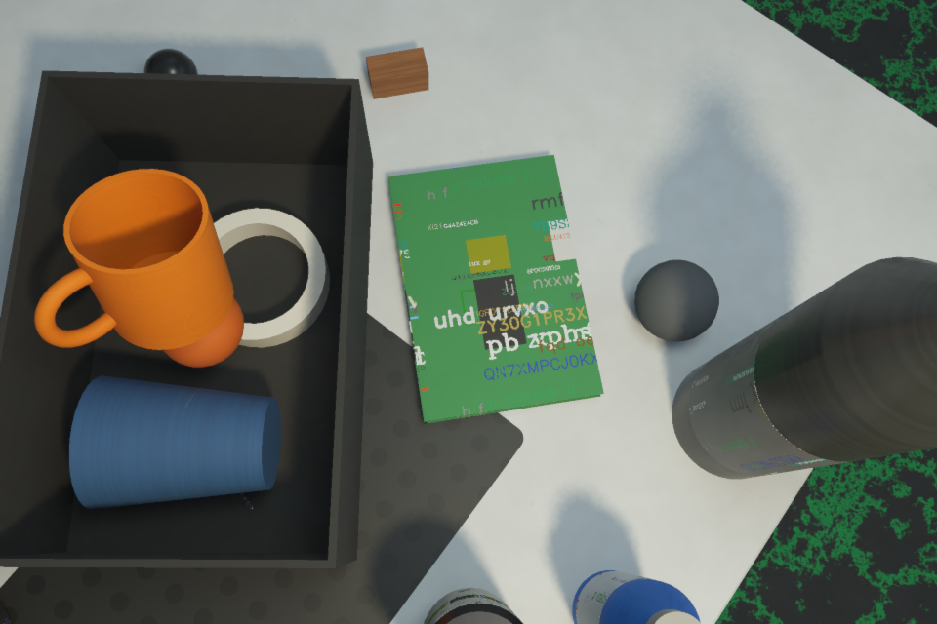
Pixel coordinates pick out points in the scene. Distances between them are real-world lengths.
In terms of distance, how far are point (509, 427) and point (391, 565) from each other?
0.414 ft

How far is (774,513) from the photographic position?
0.561 m

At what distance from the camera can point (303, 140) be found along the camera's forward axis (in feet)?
1.895

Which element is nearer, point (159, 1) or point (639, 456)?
point (639, 456)

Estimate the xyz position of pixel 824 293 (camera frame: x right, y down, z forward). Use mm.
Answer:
(170, -9, 375)

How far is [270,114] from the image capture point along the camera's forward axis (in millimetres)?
541

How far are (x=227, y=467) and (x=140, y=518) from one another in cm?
10.6

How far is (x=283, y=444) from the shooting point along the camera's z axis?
55.7 cm

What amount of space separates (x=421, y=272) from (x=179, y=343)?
183mm

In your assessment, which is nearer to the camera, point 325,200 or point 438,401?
point 438,401

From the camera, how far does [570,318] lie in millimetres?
580

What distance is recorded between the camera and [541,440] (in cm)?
56.8

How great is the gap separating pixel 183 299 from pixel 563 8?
0.411 meters

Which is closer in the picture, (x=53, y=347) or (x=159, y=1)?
(x=53, y=347)

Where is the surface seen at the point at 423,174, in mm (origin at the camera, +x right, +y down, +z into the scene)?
(-35, -107, 606)

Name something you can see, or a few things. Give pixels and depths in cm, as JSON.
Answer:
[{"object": "book", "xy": [492, 289], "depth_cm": 58.4}, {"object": "mug", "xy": [141, 237], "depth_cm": 49.7}]

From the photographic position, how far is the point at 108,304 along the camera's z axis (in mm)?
448

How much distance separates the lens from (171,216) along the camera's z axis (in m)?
0.490
